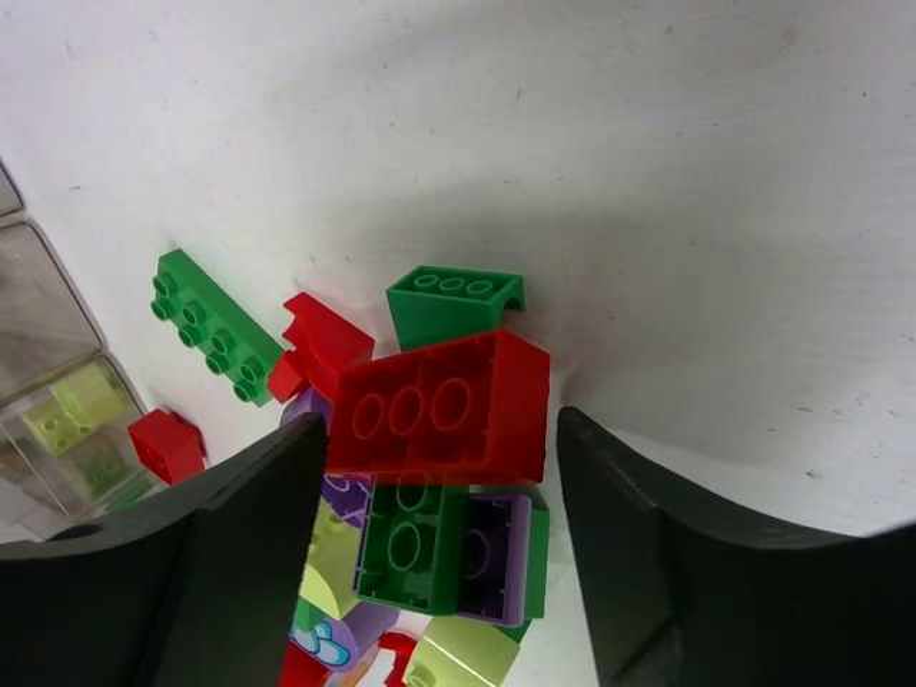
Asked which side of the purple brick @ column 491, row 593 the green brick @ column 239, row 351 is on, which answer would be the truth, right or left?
Left.
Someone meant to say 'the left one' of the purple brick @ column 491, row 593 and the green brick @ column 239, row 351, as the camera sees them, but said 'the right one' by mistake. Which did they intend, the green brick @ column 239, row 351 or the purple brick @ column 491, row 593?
The green brick.
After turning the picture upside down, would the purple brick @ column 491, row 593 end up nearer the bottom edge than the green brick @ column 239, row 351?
No.
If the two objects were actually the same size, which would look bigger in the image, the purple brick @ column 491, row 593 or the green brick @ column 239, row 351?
The purple brick.
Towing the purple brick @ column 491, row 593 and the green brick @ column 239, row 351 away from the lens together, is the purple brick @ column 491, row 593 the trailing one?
Yes.
